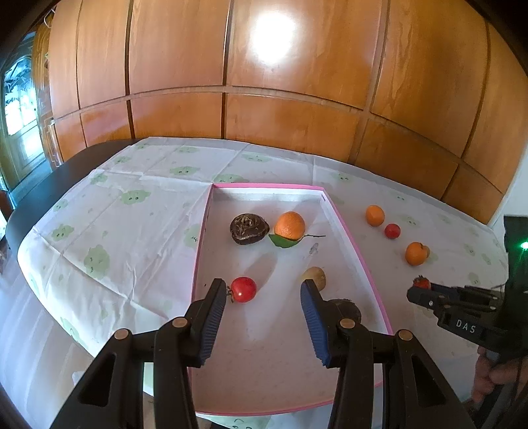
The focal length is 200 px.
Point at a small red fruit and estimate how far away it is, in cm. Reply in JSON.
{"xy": [243, 289], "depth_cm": 19.1}
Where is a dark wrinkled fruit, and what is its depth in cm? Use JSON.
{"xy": [248, 228], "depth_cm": 24.9}
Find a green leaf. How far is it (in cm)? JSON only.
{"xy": [279, 242], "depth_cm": 25.6}
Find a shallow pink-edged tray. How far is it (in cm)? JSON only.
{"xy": [263, 367], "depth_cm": 15.5}
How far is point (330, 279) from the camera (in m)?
0.234
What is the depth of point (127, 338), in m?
0.060
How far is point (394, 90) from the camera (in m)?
0.350
